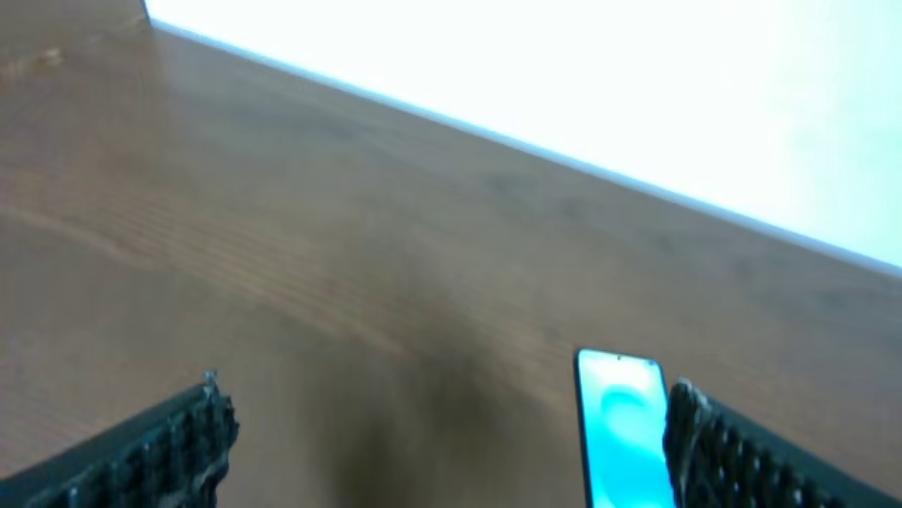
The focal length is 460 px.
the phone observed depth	0.363 m
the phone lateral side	right
